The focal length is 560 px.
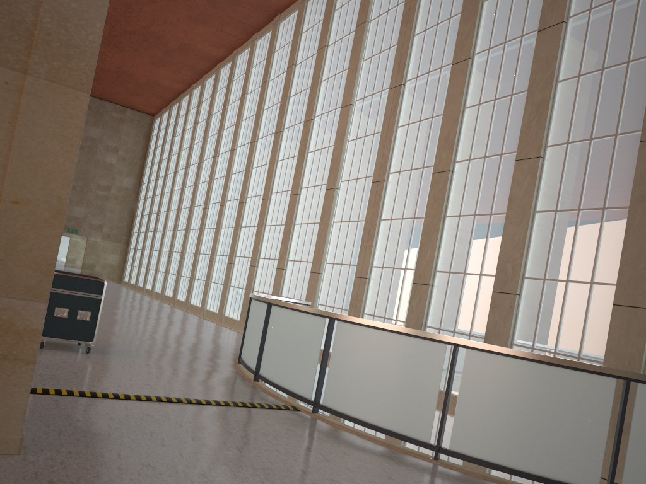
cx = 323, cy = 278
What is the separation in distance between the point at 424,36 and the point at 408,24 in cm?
115

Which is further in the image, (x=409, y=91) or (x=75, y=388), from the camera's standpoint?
(x=409, y=91)

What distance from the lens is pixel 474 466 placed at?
1402 centimetres

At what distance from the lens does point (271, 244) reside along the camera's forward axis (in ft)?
89.6

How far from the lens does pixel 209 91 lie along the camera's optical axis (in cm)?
4183

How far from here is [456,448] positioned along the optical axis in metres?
7.77

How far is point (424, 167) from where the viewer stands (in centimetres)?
1806

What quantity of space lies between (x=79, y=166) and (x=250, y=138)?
29824 mm

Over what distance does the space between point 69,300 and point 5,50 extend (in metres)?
6.86

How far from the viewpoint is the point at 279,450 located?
699 centimetres

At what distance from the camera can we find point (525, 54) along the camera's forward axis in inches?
599

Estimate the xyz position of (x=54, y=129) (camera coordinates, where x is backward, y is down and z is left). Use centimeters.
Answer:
(-528, -141, 254)

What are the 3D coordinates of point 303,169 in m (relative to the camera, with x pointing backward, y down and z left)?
(-25.49, -4.97, 0.91)

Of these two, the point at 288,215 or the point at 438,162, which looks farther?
the point at 288,215

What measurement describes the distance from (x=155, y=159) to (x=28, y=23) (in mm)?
51609

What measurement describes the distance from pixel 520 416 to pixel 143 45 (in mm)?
40123

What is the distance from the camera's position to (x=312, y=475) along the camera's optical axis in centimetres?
626

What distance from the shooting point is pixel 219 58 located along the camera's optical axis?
1555 inches

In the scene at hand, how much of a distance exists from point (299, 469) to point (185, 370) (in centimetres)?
568

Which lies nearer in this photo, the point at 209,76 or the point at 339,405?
the point at 339,405

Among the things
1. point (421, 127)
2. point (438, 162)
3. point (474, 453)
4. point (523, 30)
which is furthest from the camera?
point (421, 127)

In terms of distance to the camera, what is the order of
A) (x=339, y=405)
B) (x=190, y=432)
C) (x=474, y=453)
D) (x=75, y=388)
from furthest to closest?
1. (x=339, y=405)
2. (x=75, y=388)
3. (x=474, y=453)
4. (x=190, y=432)

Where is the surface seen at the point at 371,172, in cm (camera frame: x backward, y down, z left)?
(-2077, -393, -180)
